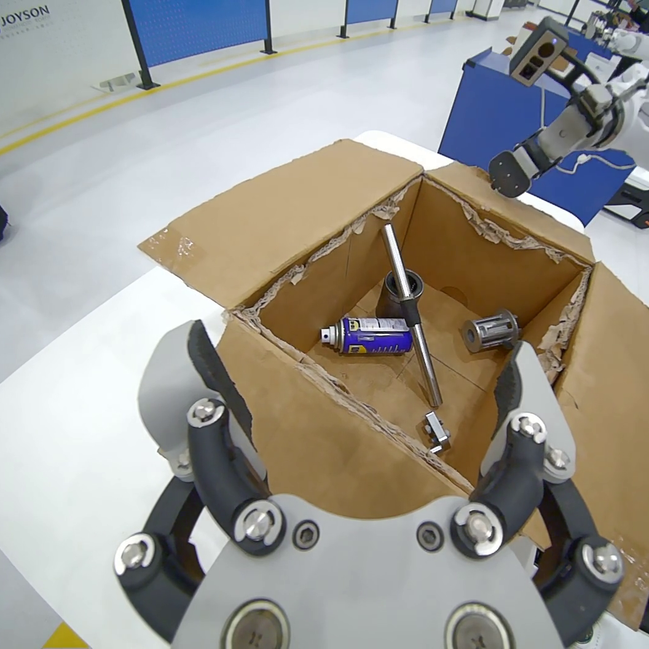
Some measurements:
### open gripper how much for the blue can?
around 0.05 meters

### Quick check: how far is the small bracket at (435, 431) from the steel rod at (410, 313)?
around 0.14 meters

### How long is the blue can in reality?
around 0.11 meters

### Please tell me the depth of the dark sleeve as seen from the camera.
around 0.36 meters

